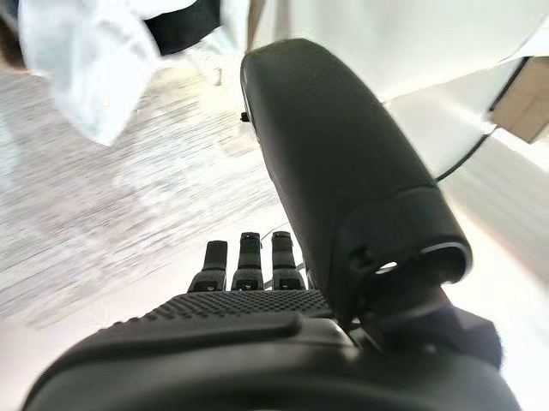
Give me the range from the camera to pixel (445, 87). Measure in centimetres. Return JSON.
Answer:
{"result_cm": 179.7}
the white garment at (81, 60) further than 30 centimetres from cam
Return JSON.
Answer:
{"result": true}
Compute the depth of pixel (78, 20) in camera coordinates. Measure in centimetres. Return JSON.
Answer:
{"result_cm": 40.6}
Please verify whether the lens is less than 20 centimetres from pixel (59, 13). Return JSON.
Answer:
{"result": false}
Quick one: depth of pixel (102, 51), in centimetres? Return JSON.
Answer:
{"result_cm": 44.5}
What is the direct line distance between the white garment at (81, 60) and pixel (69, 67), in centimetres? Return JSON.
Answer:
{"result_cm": 2.5}
